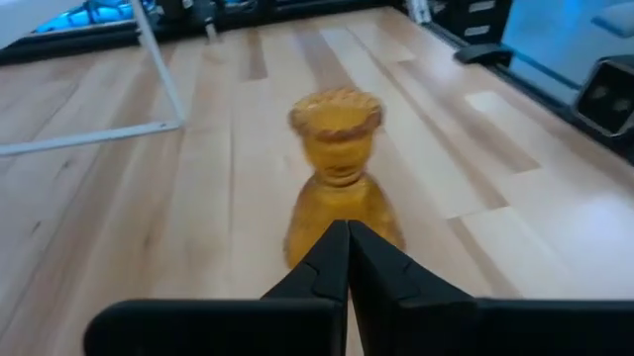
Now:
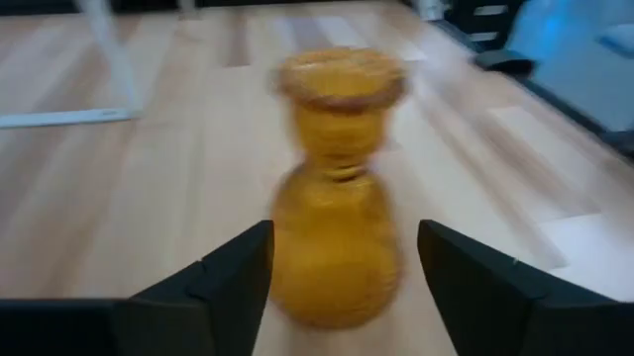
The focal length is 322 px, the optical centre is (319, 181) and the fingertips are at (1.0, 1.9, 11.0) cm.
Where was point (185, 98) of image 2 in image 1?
[219, 109]
